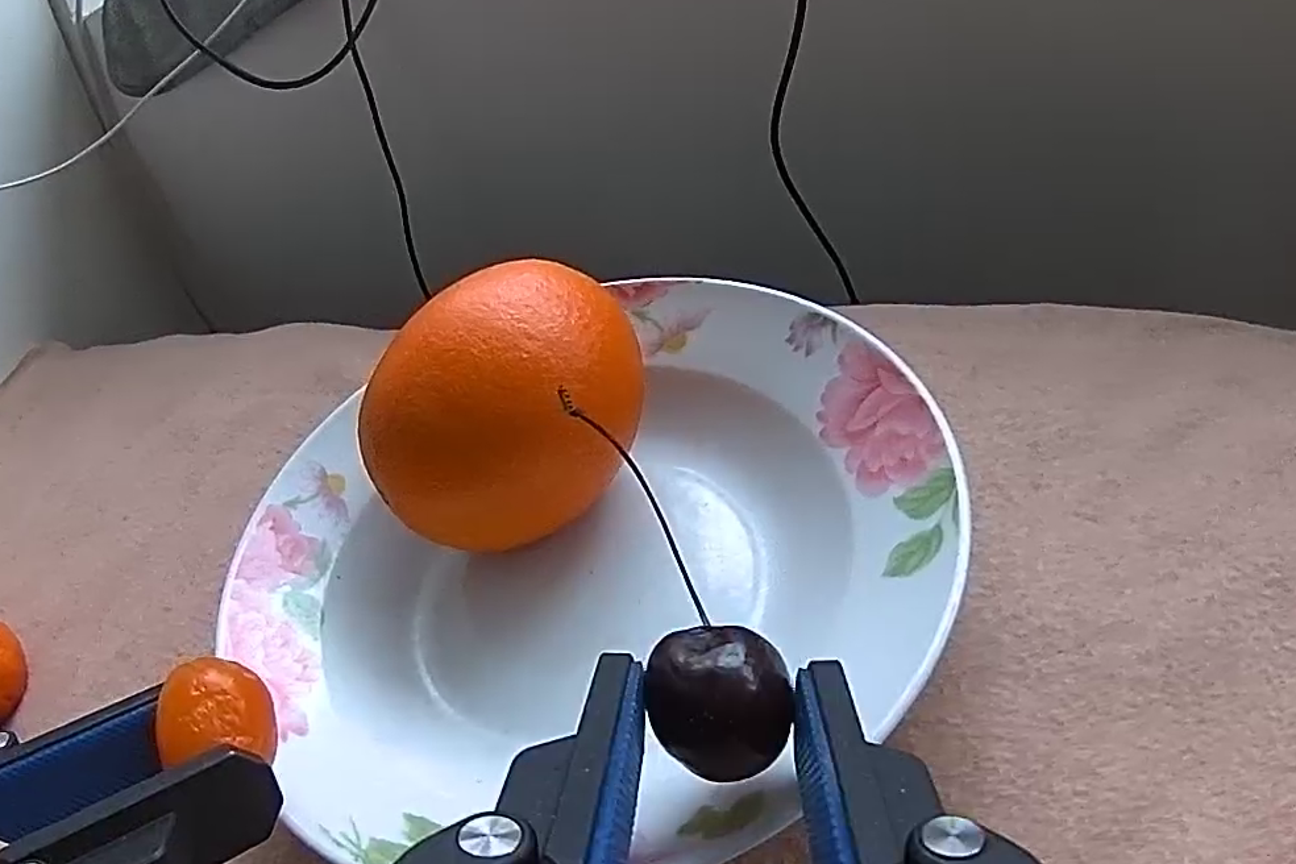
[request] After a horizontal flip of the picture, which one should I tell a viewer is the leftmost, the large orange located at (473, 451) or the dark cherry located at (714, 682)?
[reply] the dark cherry
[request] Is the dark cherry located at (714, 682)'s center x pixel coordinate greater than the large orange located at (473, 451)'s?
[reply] yes
